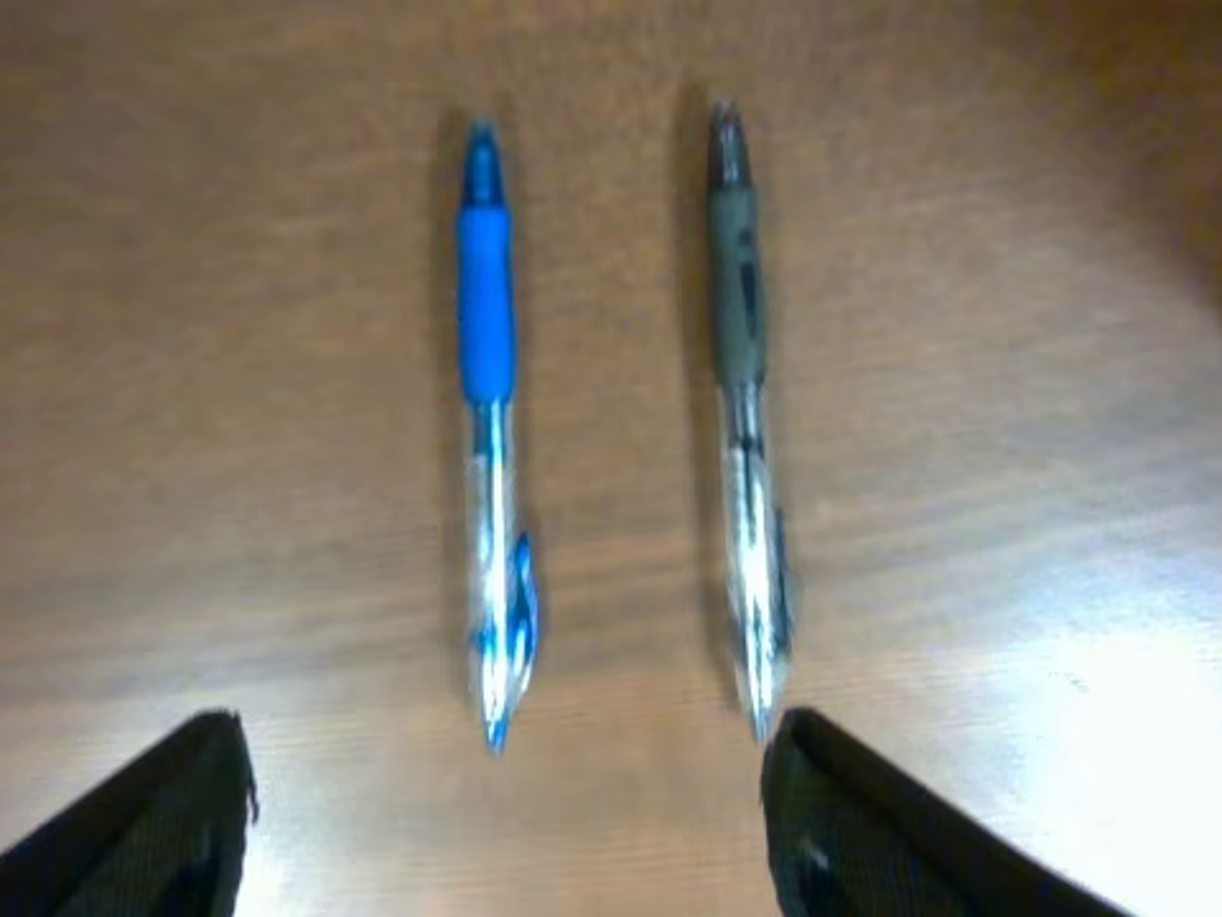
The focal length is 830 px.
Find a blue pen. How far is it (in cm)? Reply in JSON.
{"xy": [505, 615], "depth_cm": 20.1}
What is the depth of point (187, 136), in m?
0.182
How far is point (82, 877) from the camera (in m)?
0.061
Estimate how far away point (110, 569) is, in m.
0.211
